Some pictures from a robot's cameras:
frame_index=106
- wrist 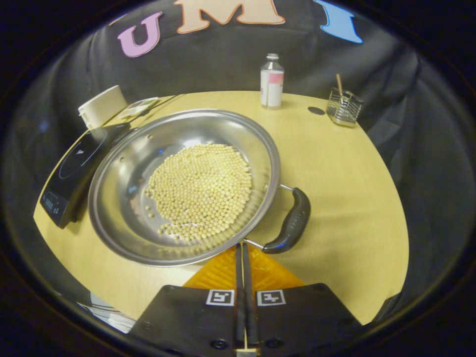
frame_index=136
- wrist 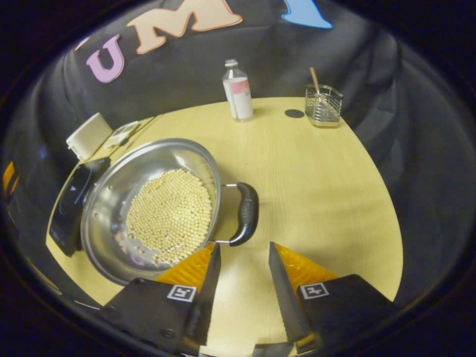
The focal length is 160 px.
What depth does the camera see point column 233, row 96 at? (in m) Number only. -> 0.342
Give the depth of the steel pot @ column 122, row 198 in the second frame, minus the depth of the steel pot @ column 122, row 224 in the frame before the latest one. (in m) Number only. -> 0.080
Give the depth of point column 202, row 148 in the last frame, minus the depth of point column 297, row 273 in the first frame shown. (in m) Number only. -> 0.078
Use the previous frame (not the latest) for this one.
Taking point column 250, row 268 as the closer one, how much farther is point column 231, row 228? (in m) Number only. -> 0.089
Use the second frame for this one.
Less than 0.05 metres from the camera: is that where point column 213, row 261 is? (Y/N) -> N.
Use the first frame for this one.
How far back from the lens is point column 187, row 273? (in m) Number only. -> 0.159
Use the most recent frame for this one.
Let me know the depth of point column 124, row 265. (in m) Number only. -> 0.160
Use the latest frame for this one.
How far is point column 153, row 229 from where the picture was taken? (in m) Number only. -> 0.221
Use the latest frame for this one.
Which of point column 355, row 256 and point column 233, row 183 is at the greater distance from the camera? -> point column 233, row 183
